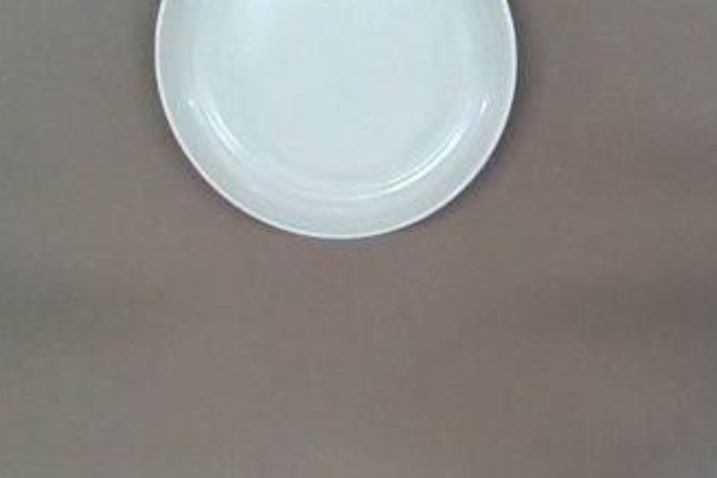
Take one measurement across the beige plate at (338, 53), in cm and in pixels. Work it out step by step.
Actual size ≈ 19.8 cm
Opposite edges: (154, 55), (516, 55)
Apparent size = 516 − 154 = 362 px
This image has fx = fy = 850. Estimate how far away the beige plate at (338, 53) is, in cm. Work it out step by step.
Distance from the camera = focal length × actual size / apparent size = 850 × 19.8 / 362 = 46.5 cm
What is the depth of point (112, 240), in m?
0.525
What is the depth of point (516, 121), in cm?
49.7
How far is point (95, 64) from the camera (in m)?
0.489
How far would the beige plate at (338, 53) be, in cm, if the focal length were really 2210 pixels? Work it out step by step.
Distance from the camera = focal length × actual size / apparent size = 2210 × 19.8 / 362 = 120.9 cm
